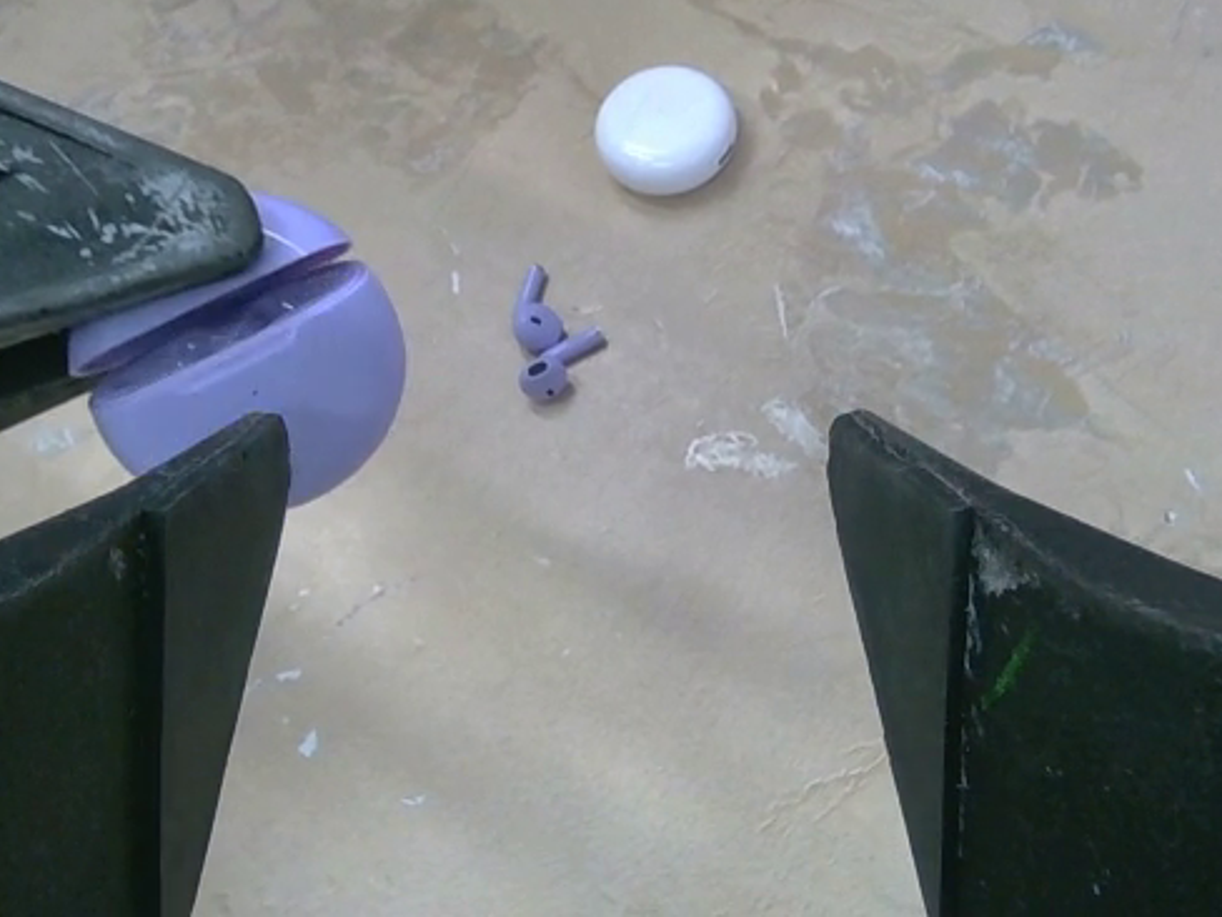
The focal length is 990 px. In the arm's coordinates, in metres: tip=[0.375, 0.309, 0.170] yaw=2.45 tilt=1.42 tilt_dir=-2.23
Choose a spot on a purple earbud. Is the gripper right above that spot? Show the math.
Purple earbud: pixel (544, 379)
Where the gripper would land: (686, 645)
Offset right in the image ≈ -0.039 m
Offset up in the image ≈ 0.081 m
Image right, in the arm's axes = (cos(yaw), sin(yaw)) = (cos(2.45), sin(2.45)) = (-0.770, 0.638)
Image up, in the arm's axes = (-sin(yaw), cos(yaw)) = (-0.638, -0.770)
Move = offset right × image right + offset up × image up = -0.039 × (-0.770, 0.638) + 0.081 × (-0.638, -0.770) = (-0.022, -0.087) m
Target = tip + move = (0.375, 0.309) + (-0.022, -0.087) = (0.353, 0.222) m
Distance to move = √((-0.022)² + (-0.087)²) = 0.090 m
Lined up (within 0.02 m)? 0.090 ≥ 0.02, so no
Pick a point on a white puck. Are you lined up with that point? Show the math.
White puck: pixel (667, 126)
Where the gripper would land: (686, 645)
Offset right in the image ≈ 0.008 m
Offset up in the image ≈ 0.166 m
Image right, in the arm's axes = (cos(yaw), sin(yaw)) = (cos(2.45), sin(2.45)) = (-0.770, 0.638)
Image up, in the arm's axes = (-sin(yaw), cos(yaw)) = (-0.638, -0.770)
Move = offset right × image right + offset up × image up = 0.008 × (-0.770, 0.638) + 0.166 × (-0.638, -0.770) = (-0.112, -0.123) m
Target = tip + move = (0.375, 0.309) + (-0.112, -0.123) = (0.263, 0.186) m
Distance to move = √((-0.112)² + (-0.123)²) = 0.166 m
Lined up (within 0.02 m)? 0.166 ≥ 0.02, so no
